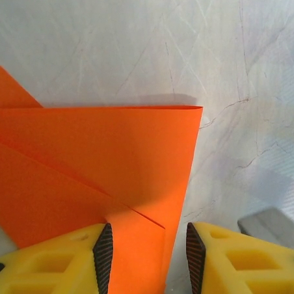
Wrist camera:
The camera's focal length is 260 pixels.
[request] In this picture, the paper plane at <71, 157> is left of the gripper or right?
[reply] I'm going with left.
